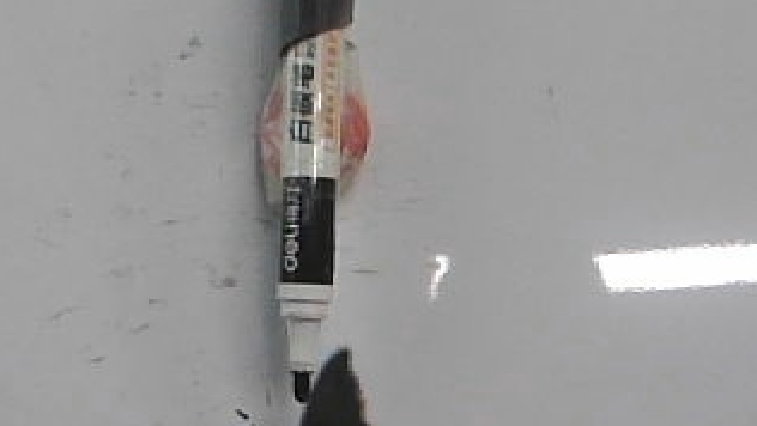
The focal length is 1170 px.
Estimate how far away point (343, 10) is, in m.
0.31
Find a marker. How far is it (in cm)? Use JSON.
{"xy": [315, 130], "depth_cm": 30.6}
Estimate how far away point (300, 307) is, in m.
0.30
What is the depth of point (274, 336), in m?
0.33
